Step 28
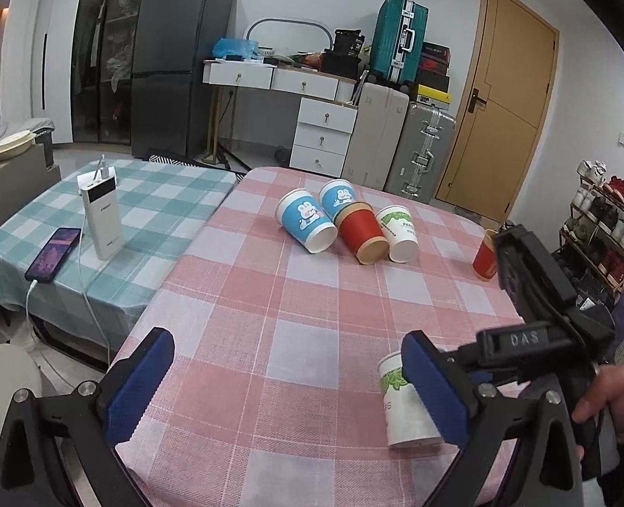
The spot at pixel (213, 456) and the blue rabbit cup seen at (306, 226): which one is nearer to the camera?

The spot at pixel (213, 456).

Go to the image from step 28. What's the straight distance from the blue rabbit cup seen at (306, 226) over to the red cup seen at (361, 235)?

8.7 cm.

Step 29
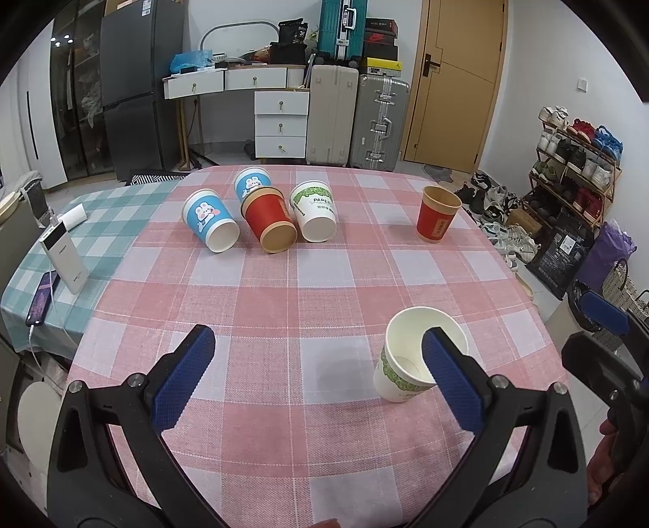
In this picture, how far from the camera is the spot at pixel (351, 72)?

125.7 cm.

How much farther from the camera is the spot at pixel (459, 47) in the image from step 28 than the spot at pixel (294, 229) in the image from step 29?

117.6 cm.

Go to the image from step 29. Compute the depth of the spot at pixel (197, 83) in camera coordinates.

117.0 cm.

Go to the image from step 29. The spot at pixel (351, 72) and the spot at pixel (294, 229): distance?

145.6 cm.

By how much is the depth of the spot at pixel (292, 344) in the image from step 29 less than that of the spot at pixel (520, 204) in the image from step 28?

193.4 cm.

